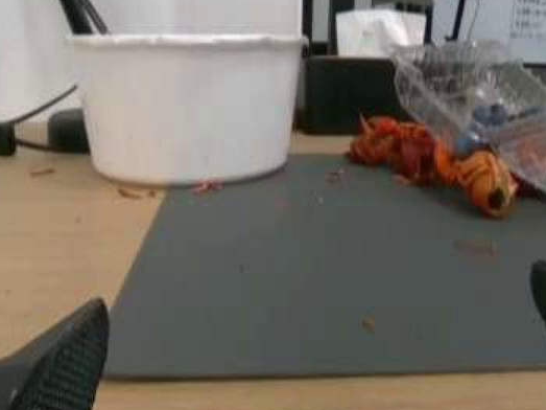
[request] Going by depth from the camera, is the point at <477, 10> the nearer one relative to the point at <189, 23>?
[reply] no
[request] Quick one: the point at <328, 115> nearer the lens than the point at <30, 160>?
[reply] no
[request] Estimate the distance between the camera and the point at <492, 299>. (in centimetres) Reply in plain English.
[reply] Its depth is about 24.9 centimeters.
